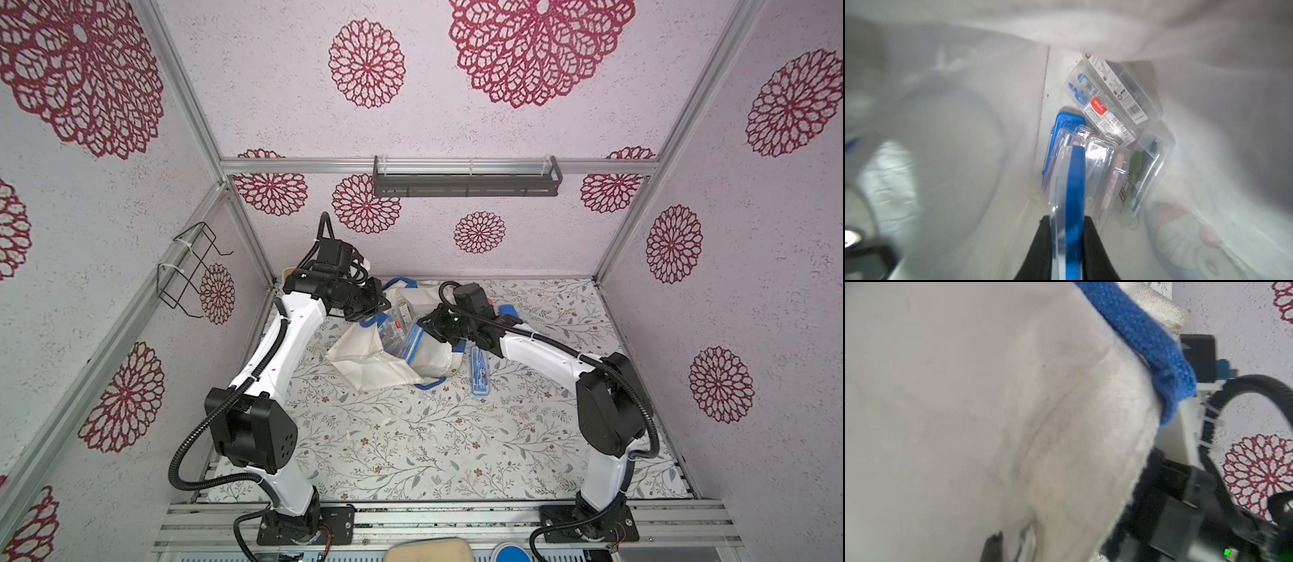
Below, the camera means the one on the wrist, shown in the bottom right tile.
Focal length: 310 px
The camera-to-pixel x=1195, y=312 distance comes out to 30.7 in.
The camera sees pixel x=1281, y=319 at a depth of 26.7 in.
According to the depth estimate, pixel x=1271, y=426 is 28.3 in from the camera.
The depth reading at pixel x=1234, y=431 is 30.2 in.
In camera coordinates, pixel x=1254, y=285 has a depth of 27.4 in.
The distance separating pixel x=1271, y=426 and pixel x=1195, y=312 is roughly 11.0 in.
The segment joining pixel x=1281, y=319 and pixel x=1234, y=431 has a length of 9.4 in.
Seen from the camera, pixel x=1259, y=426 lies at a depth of 28.9 in.
